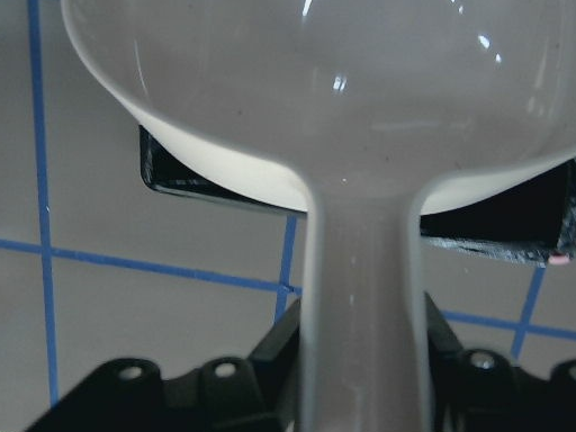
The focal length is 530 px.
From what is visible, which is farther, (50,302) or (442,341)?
(50,302)

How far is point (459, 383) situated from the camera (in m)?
0.097

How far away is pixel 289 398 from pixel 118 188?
1.372 ft

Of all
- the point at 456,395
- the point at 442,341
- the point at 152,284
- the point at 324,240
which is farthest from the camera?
the point at 152,284

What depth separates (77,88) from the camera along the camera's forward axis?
0.477m

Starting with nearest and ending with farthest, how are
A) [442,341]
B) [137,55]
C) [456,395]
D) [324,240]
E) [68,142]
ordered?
[456,395], [442,341], [324,240], [137,55], [68,142]

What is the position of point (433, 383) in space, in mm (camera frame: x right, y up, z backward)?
(33, -38, -119)

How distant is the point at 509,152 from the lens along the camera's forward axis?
210 mm

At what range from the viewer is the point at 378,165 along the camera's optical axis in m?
0.214

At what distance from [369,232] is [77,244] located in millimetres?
451

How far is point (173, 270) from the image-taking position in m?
0.523

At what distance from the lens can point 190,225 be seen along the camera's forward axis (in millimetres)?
503

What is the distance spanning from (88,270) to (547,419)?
0.511m

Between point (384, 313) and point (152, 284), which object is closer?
point (384, 313)

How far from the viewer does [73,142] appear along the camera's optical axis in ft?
1.623

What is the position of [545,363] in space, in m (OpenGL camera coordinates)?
(0.254, -0.146, -0.508)

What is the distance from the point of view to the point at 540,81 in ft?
0.710

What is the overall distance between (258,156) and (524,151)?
12.2 centimetres

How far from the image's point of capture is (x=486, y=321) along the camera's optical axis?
0.503m

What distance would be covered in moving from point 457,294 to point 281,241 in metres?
0.176

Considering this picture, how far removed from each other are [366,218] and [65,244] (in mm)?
457

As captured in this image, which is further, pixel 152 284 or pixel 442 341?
pixel 152 284

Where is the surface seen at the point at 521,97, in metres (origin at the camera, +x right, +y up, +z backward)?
(0.100, 0.051, -0.218)
